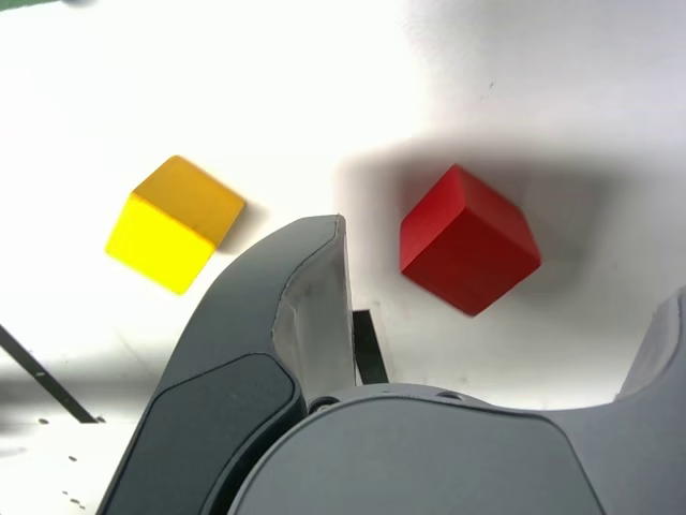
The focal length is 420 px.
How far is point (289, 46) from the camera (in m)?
0.163
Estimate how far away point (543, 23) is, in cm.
14.7
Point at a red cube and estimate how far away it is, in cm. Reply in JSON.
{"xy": [468, 237], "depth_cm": 15.7}
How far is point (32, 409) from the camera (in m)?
0.369
